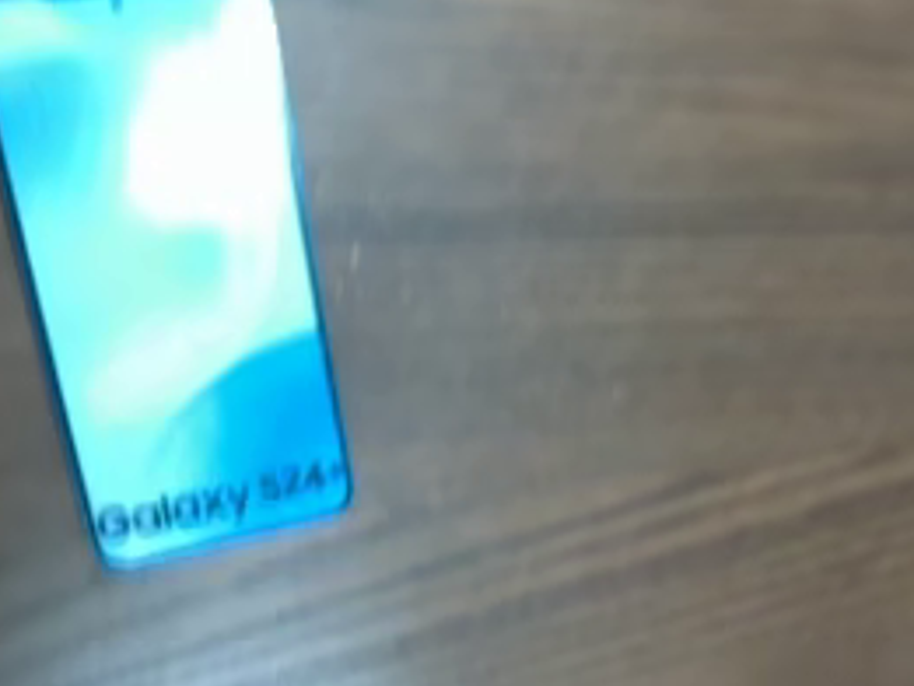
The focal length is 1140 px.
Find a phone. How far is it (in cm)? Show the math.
Pixel: (131, 54)
Opposite edges: (26, 281), (306, 234)
Apparent size = √((306 − 26)² + (281 − 234)²) = 284 px
Actual size ≈ 7.5 cm
Distance = focal length × actual size ÷ apparent size = 1140 × 7.5 ÷ 284 = 30.1 cm
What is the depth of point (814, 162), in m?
0.377
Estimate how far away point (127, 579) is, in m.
0.330
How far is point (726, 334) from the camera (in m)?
0.379
